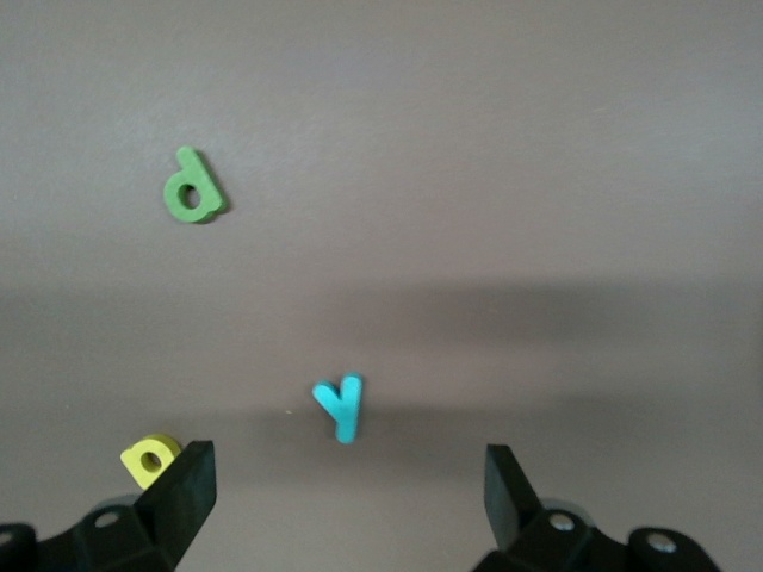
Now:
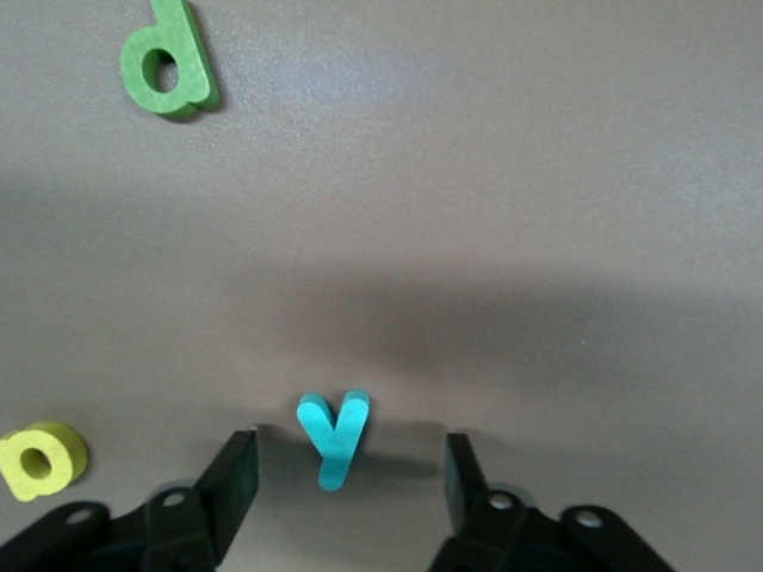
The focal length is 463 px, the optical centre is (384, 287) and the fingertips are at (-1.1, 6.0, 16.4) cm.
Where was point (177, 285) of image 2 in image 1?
[220, 326]
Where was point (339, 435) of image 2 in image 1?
[344, 404]
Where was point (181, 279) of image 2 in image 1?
[223, 322]
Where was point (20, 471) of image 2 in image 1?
[142, 469]
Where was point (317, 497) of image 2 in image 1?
[339, 448]
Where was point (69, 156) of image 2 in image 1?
[139, 259]
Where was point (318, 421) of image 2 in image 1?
[328, 397]
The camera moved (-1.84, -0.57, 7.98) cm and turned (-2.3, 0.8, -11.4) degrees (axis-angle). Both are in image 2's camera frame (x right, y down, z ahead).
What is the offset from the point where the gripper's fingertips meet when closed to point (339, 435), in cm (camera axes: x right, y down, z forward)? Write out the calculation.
Match in image 1: (344, 404)
Lens distortion: small
With the camera's turn undone = (344, 404) rotated by (2.3, -0.8, 11.4) degrees = (318, 374)
Parallax in y = 374 - 435 = -61 px
Pixels from centre = 374 - 287 = 87 px
Depth = (focal length × move down - pixels from centre × move ahead) / parallax = (463 × (-0.57) - 87 × 7.98) / (-61) = (-263.91 - 694.26) / (-61) = -958.17 / (-61) = 15.7 cm
Right of the camera = (x - centre x) × depth / focal length = (339 - 384) × 15.7 / 463 = -1.5 cm
Down from the camera = (y - centre y) × depth / focal length = (435 - 287) × 15.7 / 463 = 5.0 cm
Offset = (right, down, depth) - fingertips = (-1.5, 5.0, 15.7) - (-1.1, 6.0, 16.4) = (-0.4, -1.0, -0.7) cm
Is that point where the fingertips would close? maybe
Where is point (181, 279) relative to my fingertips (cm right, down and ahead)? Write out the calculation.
Match in image 1: (223, 322)
Lens distortion: small
With the camera's turn undone = (223, 322) rotated by (2.3, -0.8, 11.4) degrees = (214, 270)
Parallax in x = 214 - 181 = 33 px
Pixels from centre = 214 - 384 = -170 px
Depth = (focal length × move right - pixels from centre × move ahead) / parallax = (463 × (-1.84) - (-170) × 7.98) / 33 = (-851.92 - (-1356.6)) / 33 = 504.68 / 33 = 15.3 cm
Right of the camera = (x - centre x) × depth / focal length = (181 - 384) × 15.3 / 463 = -6.7 cm
Down from the camera = (y - centre y) × depth / focal length = (279 - 287) × 15.3 / 463 = -0.3 cm
Offset = (right, down, depth) - fingertips = (-6.7, -0.3, 15.3) - (-1.1, 6.0, 16.4) = (-5.6, -6.3, -1.1) cm
Is that point where the fingertips would close? no
